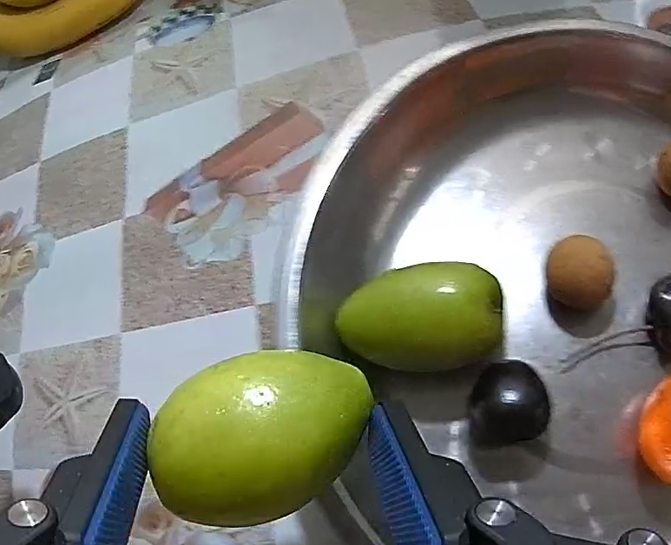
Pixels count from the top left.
Estimate depth: the stem seen at (615, 338). Report lengths in cm. Just the number.
17.7
Guess how far the large green fruit seen at (257, 436) is from the lens. Report lengths in cm. Just the number.
10.4
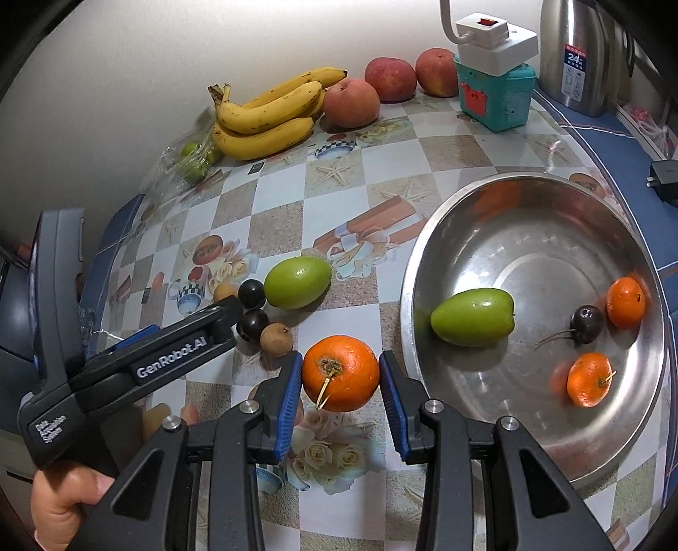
Estimate depth: the steel bowl seen at (423, 271). Report lengths in cm. Just the number.
16.3
Guess how far the point at (544, 334) is from the lens. Report lengths in cm. Just the number.
14.2
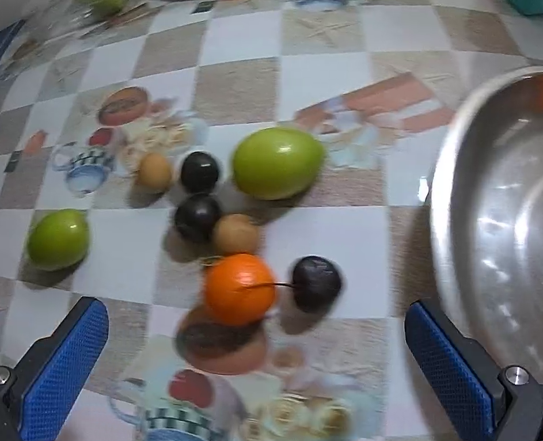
Estimate depth: the steel bowl seen at (509, 126). Report lengths in cm. Just the number.
17.9
Guess how far the large green mango seen at (278, 163) is from the lens. Report lengths in cm. Just the number.
17.8
